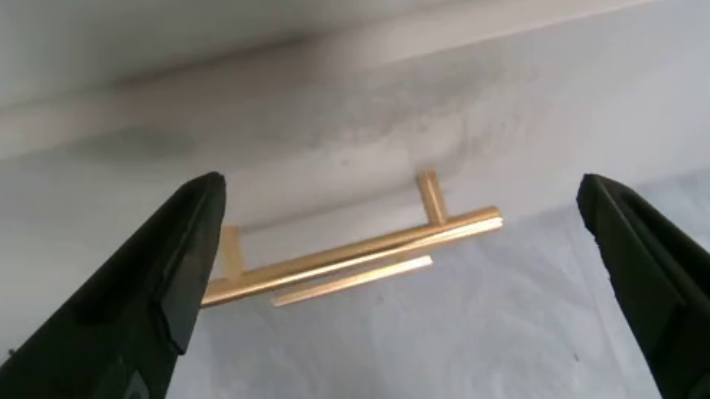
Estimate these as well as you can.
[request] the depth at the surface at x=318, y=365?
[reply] 63.8 cm
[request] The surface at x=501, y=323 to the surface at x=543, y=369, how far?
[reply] 8.0 cm
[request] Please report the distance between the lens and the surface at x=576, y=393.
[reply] 61.0 cm
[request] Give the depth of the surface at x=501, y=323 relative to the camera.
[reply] 62.7 cm
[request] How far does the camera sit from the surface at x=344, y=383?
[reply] 62.6 cm
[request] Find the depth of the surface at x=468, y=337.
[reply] 62.5 cm
